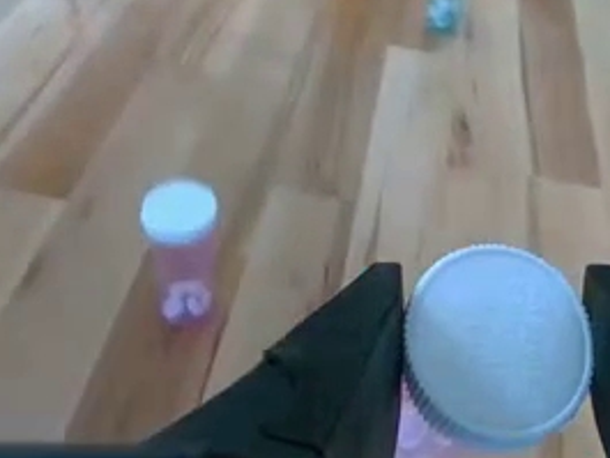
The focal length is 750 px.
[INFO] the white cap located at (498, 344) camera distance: 9.7 centimeters.
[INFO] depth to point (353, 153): 40.8 centimeters.
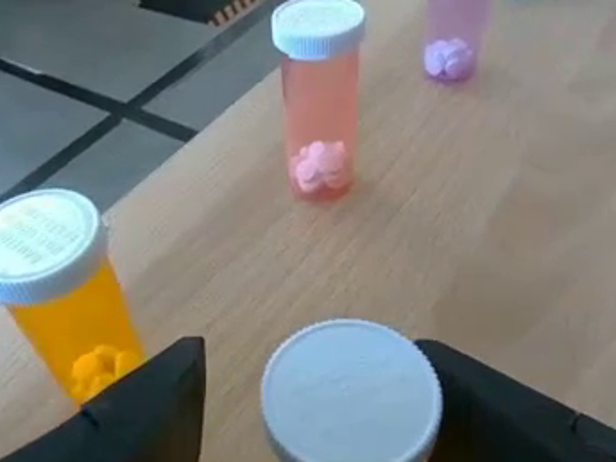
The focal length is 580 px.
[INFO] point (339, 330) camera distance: 8.7 centimeters.
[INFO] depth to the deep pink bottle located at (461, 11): 23.8 centimeters.
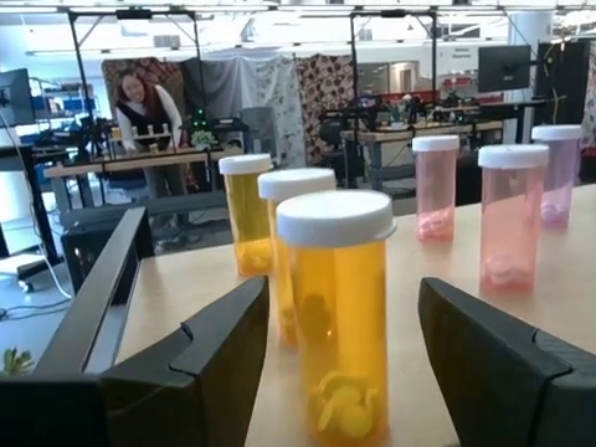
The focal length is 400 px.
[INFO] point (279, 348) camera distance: 15.3 centimeters.
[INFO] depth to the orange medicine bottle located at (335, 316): 9.5 centimeters.
